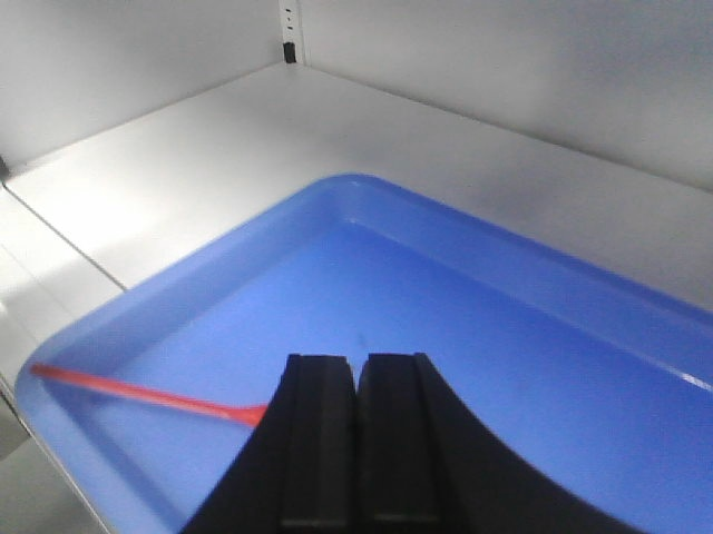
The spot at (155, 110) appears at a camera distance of 58.1 cm.
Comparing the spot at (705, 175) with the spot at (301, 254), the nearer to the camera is the spot at (301, 254).
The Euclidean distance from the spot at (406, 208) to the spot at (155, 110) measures 33.7 cm.
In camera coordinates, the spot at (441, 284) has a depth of 35.5 cm.
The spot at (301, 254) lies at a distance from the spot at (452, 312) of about 11.0 cm.
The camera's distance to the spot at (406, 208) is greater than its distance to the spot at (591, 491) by 13.9 cm.
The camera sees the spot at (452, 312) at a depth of 33.4 cm.
